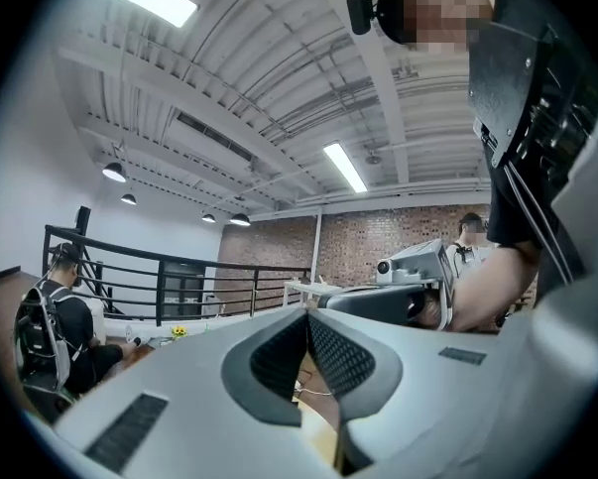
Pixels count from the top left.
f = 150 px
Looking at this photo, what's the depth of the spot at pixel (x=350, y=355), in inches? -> 2.5 inches
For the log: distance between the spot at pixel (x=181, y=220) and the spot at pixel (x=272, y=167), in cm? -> 427.0 centimeters
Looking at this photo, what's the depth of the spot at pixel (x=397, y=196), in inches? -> 157.9 inches
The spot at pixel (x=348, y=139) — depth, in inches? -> 114.6 inches
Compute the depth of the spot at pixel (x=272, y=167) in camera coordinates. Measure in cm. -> 403.3 centimeters
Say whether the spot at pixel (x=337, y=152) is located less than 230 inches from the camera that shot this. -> yes
